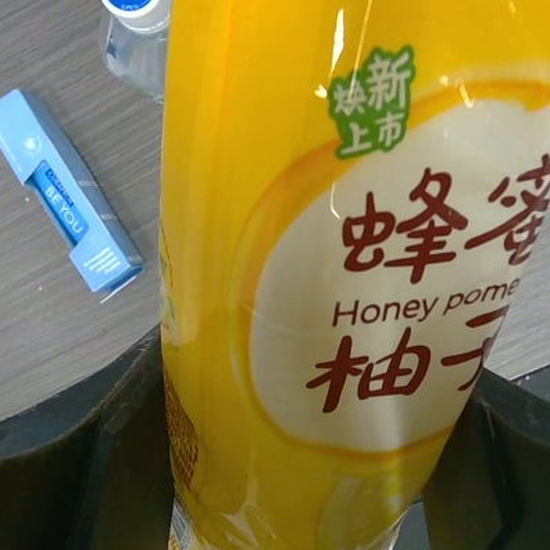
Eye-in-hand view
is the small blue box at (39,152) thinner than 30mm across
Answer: no
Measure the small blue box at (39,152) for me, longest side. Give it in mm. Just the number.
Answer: 164
